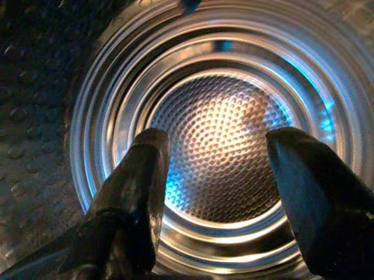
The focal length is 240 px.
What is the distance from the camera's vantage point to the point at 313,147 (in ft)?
0.245

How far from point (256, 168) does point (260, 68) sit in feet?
0.636

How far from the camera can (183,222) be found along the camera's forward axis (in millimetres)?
492

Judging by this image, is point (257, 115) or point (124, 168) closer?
point (124, 168)

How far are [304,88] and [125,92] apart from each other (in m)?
0.334

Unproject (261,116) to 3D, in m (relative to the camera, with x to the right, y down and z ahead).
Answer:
(0.146, -0.041, 0.458)

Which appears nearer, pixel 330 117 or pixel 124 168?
pixel 124 168

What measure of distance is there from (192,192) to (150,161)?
442 millimetres

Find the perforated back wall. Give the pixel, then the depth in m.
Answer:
(219, 143), 0.478 m

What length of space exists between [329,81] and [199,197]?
32.1 cm

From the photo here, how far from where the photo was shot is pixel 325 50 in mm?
381

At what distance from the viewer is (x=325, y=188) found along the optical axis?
0.061 metres

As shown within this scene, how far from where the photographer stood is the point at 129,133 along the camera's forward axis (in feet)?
1.595

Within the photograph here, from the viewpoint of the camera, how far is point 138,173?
0.063 meters

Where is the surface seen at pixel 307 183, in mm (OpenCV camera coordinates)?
(34, 13, 67)

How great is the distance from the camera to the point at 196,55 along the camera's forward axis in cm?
45.9

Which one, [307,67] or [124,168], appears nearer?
[124,168]

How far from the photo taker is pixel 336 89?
38.5 cm
